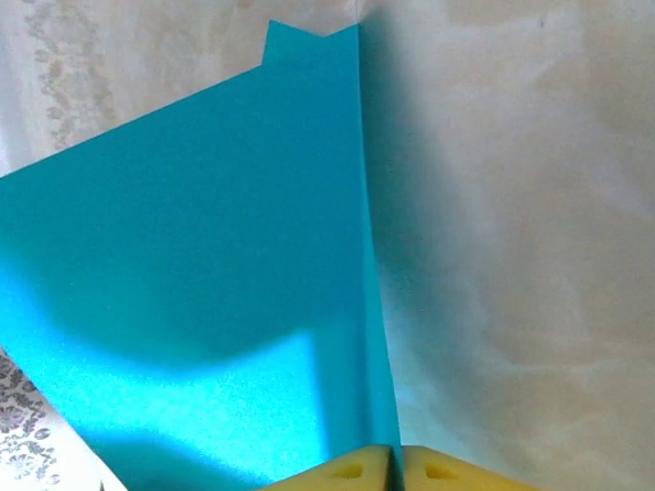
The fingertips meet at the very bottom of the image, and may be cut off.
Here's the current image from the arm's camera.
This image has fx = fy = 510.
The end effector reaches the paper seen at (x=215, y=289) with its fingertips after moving 4cm to the left, 2cm up and 3cm forward.
